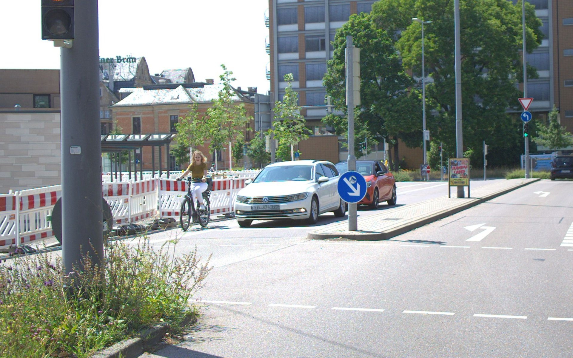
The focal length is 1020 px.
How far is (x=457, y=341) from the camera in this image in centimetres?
862

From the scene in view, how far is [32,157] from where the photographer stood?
86.7 feet

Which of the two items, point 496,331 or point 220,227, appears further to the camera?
point 220,227

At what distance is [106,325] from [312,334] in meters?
2.06

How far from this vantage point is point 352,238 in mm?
18242

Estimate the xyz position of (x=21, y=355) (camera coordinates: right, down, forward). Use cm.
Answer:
(-168, 114, 653)

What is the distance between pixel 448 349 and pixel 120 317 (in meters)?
2.64

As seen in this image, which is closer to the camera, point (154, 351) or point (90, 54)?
point (154, 351)

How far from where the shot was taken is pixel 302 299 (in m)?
11.1

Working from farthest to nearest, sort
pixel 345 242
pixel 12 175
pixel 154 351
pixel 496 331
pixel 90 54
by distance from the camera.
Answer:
pixel 12 175 → pixel 345 242 → pixel 496 331 → pixel 90 54 → pixel 154 351

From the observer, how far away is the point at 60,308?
751 cm

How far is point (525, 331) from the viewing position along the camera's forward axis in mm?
9149

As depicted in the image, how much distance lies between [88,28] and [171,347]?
8.89ft

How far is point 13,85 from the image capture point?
62879 millimetres

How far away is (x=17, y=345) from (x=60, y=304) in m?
0.87

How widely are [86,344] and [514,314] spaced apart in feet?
14.8

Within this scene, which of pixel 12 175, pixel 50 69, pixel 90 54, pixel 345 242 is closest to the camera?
pixel 90 54

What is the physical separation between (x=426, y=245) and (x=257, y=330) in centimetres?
897

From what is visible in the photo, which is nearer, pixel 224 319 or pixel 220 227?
pixel 224 319

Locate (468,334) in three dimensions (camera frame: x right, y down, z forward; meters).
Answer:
(1.62, 1.39, 9.00)

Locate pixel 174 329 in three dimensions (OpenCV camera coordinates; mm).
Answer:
(-904, 1258, 8383)

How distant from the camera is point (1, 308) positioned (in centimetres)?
735

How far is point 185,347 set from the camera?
26.8 ft
